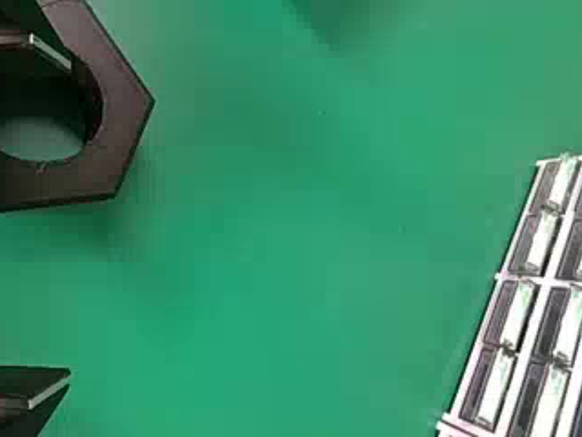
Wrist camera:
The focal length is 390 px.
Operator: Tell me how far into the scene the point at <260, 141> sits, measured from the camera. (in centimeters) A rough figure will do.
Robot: About 27 cm.
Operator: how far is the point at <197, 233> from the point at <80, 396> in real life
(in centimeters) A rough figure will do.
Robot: Best guess: 11 cm.
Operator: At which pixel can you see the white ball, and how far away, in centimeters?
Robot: I don't see a white ball.
